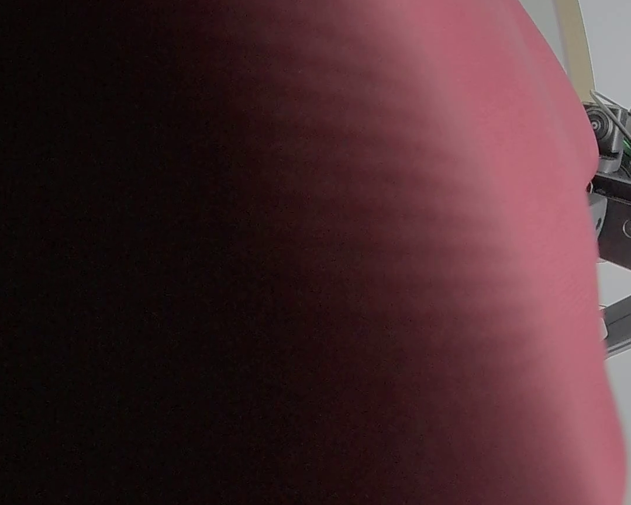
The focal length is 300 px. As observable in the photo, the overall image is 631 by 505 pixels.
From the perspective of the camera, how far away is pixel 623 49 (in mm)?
431

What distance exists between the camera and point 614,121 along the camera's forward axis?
0.358ft

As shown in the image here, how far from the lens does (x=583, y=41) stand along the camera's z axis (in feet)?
1.503

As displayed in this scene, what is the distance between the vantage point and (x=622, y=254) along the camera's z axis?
119mm

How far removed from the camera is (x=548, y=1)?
430 millimetres
